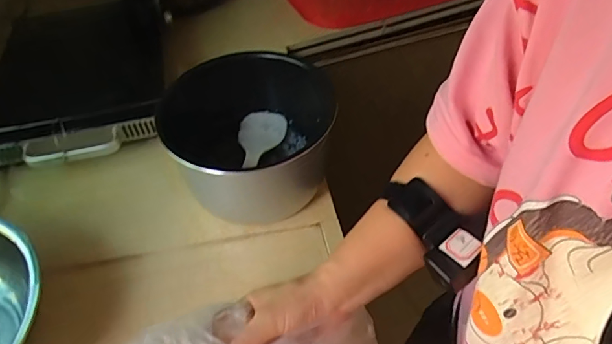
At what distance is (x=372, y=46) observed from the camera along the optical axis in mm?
902

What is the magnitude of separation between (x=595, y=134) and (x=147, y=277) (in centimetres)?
47.3

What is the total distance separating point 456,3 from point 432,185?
0.66 metres

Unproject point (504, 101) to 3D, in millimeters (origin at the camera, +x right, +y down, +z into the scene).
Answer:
(142, -50, 330)

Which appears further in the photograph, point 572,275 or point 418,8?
point 418,8

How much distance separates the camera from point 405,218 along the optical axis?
37.4 cm

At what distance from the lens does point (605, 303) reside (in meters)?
0.27

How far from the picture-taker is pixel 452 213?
0.37 m

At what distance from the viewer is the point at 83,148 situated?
592 millimetres

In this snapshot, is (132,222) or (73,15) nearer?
(132,222)

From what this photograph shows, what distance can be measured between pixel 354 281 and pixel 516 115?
176 mm

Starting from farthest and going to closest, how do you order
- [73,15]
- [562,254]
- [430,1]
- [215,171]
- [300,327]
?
1. [430,1]
2. [73,15]
3. [215,171]
4. [300,327]
5. [562,254]

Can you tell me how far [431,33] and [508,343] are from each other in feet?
2.40

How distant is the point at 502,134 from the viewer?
0.34 meters

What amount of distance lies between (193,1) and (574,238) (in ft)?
2.57

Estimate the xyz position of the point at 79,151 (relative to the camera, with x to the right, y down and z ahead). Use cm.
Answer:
(-31.1, -2.8, 58.3)

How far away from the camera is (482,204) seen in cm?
37.0

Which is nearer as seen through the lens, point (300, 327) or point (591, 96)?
point (591, 96)

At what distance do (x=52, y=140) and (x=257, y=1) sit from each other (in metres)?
0.54

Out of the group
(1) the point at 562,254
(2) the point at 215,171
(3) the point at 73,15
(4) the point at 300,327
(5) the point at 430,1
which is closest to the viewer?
(1) the point at 562,254

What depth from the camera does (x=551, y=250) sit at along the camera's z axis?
0.923 feet

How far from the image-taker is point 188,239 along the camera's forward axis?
55.6 cm

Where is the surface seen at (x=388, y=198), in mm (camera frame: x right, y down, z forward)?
(71, 23, 390)
